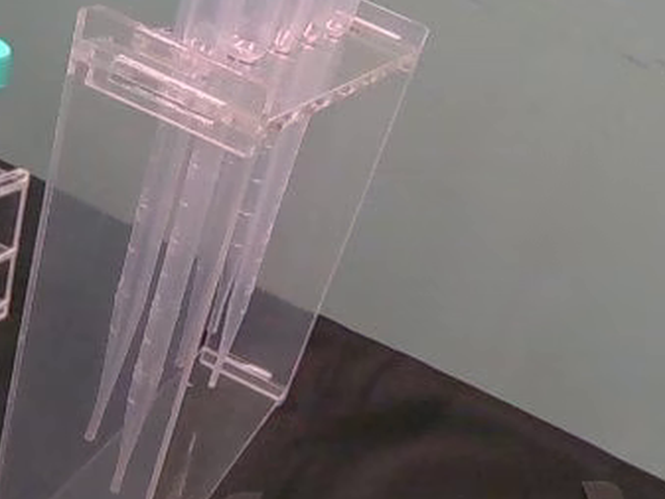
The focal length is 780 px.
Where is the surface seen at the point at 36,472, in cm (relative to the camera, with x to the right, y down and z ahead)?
(-8.2, 6.2, 22.2)

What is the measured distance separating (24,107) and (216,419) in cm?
68.1

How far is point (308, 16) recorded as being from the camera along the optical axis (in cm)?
21.9

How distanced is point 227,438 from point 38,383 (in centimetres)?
14.7

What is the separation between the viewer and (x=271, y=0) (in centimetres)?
18.6

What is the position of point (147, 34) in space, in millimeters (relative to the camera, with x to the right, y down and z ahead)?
(-39, -46, 167)

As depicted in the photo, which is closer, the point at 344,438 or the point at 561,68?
the point at 344,438

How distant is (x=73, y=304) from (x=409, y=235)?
24.94 inches

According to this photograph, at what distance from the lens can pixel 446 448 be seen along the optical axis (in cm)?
37.8

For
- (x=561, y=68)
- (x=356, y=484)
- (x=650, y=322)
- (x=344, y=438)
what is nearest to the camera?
(x=356, y=484)

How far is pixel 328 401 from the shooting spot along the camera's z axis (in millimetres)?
386

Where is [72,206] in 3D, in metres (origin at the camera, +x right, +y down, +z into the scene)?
(-0.059, -0.010, 0.182)

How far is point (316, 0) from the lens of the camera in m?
0.221

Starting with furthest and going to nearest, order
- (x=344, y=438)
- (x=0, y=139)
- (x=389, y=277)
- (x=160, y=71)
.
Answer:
(x=0, y=139) → (x=389, y=277) → (x=344, y=438) → (x=160, y=71)

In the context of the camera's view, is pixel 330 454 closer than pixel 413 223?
Yes

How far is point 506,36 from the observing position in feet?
2.288

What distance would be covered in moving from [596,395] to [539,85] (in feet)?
1.101

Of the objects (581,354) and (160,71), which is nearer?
(160,71)

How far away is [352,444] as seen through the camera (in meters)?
0.363

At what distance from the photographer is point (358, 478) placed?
1.132 ft

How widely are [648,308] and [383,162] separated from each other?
301 millimetres

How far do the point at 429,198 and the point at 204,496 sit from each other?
51.8 centimetres

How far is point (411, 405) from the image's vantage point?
0.400 m
